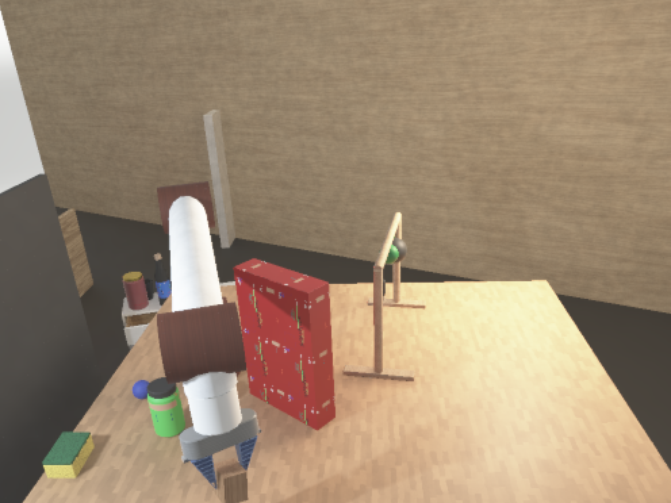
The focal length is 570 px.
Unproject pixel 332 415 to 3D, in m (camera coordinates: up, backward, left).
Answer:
(-0.338, -1.135, 0.008)

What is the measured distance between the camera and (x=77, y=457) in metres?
1.010

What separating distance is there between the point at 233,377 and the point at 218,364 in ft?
0.161

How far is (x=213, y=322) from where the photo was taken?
0.766m

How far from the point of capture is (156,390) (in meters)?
1.068

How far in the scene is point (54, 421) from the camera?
164.1 cm

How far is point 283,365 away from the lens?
43.85 inches

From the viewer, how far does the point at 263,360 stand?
45.49 inches

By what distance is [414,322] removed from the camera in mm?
1508

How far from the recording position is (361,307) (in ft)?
5.246

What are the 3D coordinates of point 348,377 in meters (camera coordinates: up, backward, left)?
(-0.292, -1.278, -0.028)

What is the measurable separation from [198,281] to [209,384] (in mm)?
178

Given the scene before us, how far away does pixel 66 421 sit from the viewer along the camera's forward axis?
1.708 meters

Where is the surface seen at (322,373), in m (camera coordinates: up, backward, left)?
(-0.239, -1.079, 0.026)

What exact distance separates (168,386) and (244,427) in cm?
31.4

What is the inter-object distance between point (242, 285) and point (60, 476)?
1.618 feet

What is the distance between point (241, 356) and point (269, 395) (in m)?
0.443
